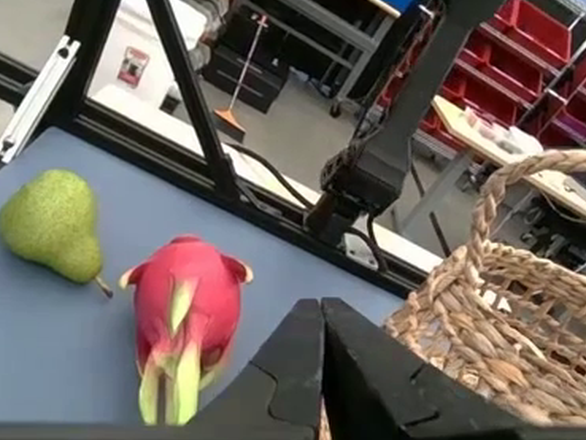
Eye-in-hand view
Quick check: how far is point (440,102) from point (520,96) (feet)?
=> 5.3 feet
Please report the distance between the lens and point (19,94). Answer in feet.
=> Close to 1.9 feet.
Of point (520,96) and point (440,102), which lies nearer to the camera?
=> point (440,102)
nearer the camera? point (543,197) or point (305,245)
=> Point (305,245) is closer.
